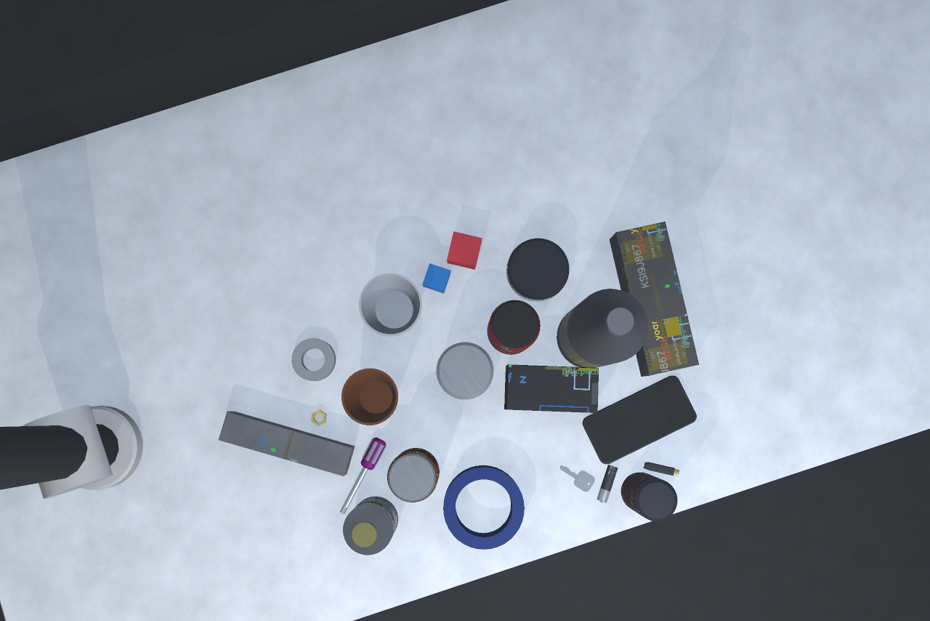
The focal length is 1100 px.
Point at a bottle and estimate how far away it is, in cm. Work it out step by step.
Pixel: (603, 329)
Edge pixels: (590, 295), (613, 363)
Size in the image = √((613 - 590)² + (363 - 295)²) = 72 px
Physical size ≈ 8.4 cm
Distance = focal length · physical size / size in the image = 1100 · 8.4 / 72 = 128.3 cm
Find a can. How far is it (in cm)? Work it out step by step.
Pixel: (464, 371)
Edge pixels: (465, 342), (465, 399)
Size in the image = 399 - 342 = 57 px
Physical size ≈ 7.3 cm
Distance = focal length · physical size / size in the image = 1100 · 7.3 / 57 = 140.9 cm
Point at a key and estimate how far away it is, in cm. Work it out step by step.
Pixel: (580, 478)
Edge pixels: (561, 465), (591, 486)
Size in the image = √((591 - 561)² + (486 - 465)²) = 37 px
Physical size ≈ 5.1 cm
Distance = focal length · physical size / size in the image = 1100 · 5.1 / 37 = 151.6 cm
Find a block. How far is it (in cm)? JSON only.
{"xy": [464, 250], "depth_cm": 149.4}
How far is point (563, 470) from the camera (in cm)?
150.8
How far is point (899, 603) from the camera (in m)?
2.371
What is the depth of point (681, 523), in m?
2.384
